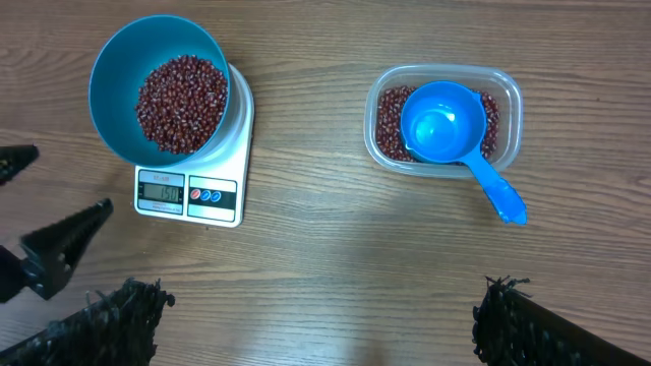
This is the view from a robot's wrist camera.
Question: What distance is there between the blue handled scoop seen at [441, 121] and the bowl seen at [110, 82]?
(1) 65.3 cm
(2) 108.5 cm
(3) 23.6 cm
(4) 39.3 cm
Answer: 4

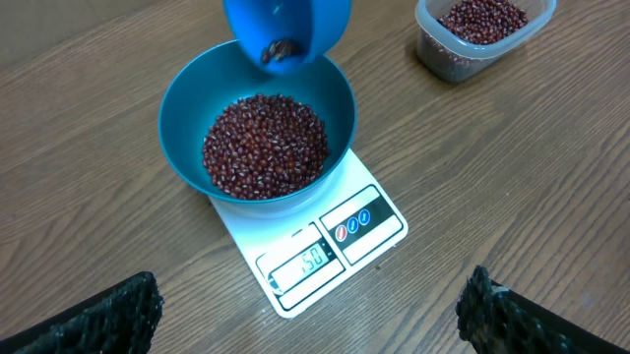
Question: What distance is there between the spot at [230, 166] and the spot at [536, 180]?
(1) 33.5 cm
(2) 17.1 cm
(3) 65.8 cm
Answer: 1

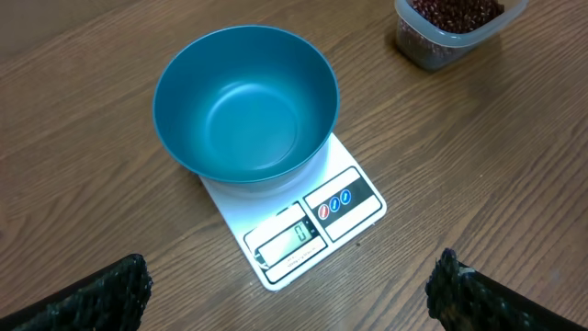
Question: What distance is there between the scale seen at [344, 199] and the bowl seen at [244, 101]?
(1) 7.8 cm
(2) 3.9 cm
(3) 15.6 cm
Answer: 3

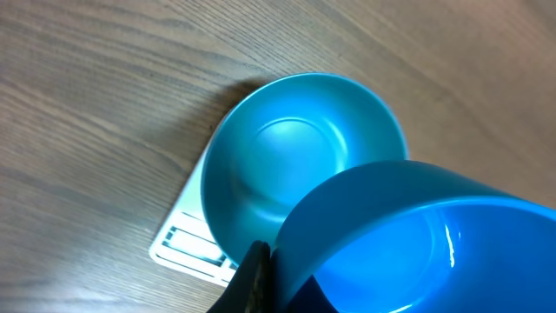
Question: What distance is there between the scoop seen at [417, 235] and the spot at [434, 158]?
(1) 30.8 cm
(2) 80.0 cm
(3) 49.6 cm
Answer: 1

